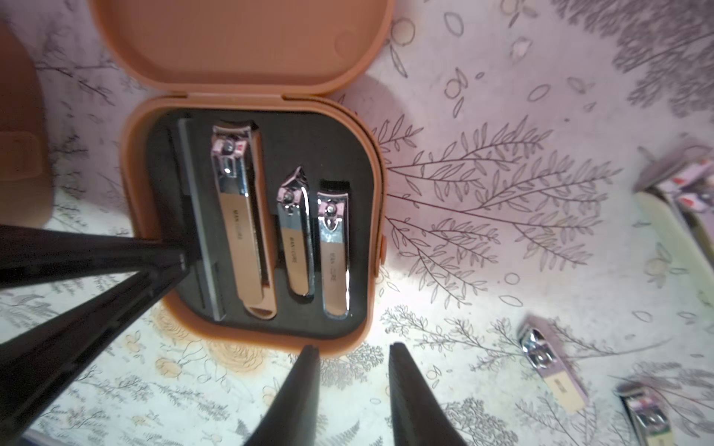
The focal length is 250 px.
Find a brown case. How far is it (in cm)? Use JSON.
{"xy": [264, 54], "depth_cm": 9.2}
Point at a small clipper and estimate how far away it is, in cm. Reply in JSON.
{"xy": [293, 205], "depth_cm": 10.1}
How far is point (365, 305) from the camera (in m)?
0.116
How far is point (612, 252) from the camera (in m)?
0.106
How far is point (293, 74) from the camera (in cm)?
9.3
